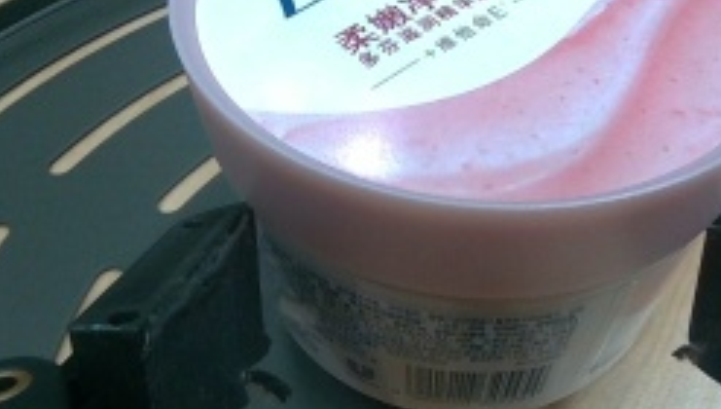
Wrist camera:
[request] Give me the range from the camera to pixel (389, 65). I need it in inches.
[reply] 3in
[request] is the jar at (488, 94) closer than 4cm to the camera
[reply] no
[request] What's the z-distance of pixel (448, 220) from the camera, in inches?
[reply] 3in
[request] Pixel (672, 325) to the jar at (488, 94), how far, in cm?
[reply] 10cm
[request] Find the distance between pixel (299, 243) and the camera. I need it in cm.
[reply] 9cm
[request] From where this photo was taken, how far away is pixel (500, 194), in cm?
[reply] 7cm
